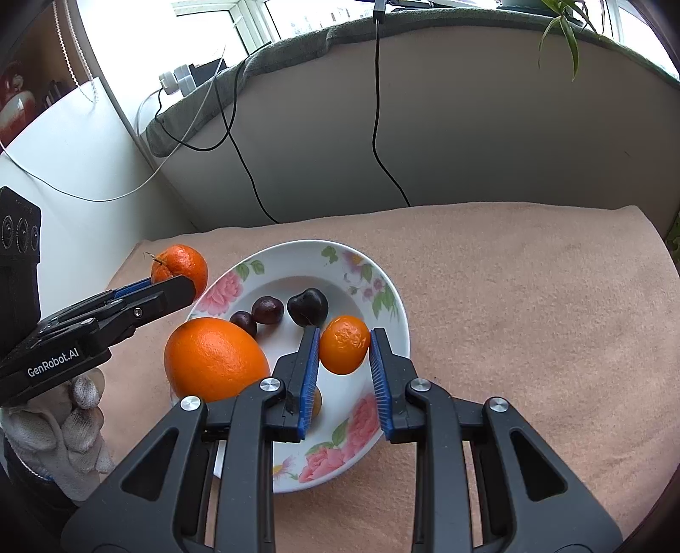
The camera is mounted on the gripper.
**Question:** Should a gripper that must stay clear of the smaller mandarin at column 345, row 338 avoid moving left from the large orange at column 211, row 357, as seen by the camera?
**Answer:** no

**Question:** To tow the smaller mandarin at column 345, row 338 farther from the large orange at column 211, row 357, which way should the robot drag it, left or right?
**Answer:** right

